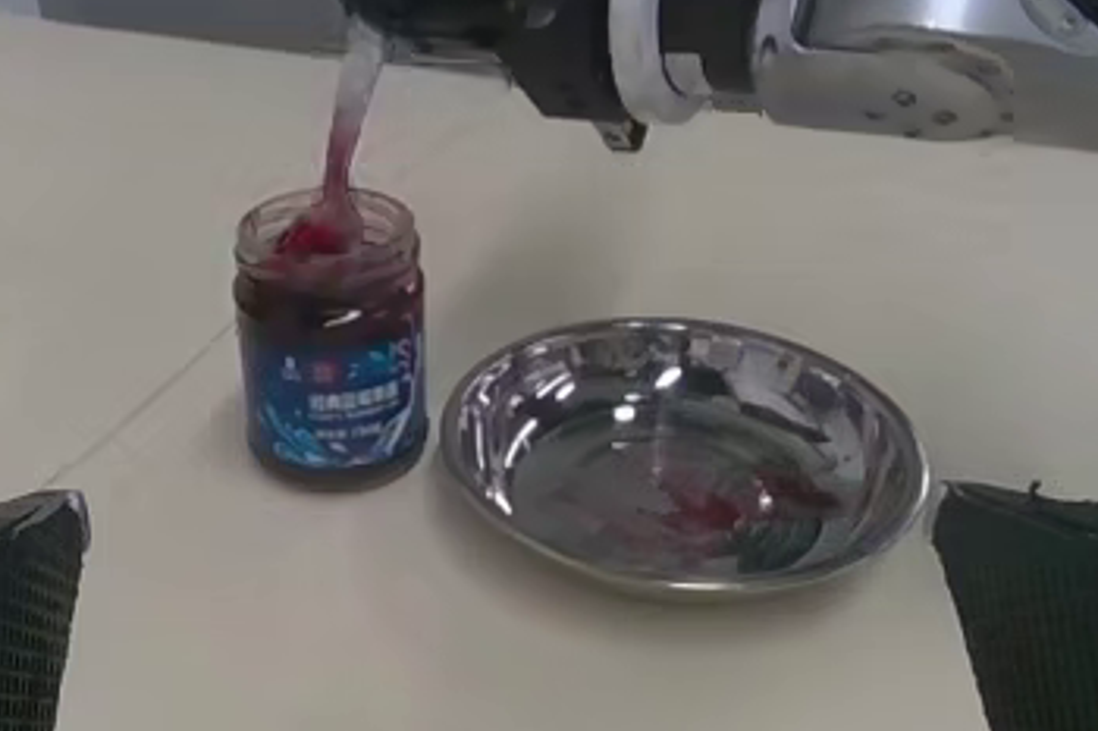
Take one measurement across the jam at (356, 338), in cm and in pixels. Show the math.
Real size ≈ 5.2 cm
Opposite edges: (244, 343), (423, 336)
Size in the image = √((423 − 244)² + (343 − 336)²) = 179 px
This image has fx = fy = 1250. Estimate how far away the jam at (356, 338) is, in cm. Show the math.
Distance from the camera = focal length × real size ÷ size in the image = 1250 × 5.2 ÷ 179 = 36.3 cm
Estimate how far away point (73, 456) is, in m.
0.404
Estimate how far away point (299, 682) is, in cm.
31.9
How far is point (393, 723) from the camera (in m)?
0.306
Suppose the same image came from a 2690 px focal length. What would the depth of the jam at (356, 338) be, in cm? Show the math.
Distance from the camera = focal length × real size ÷ size in the image = 2690 × 5.2 ÷ 179 = 78.1 cm
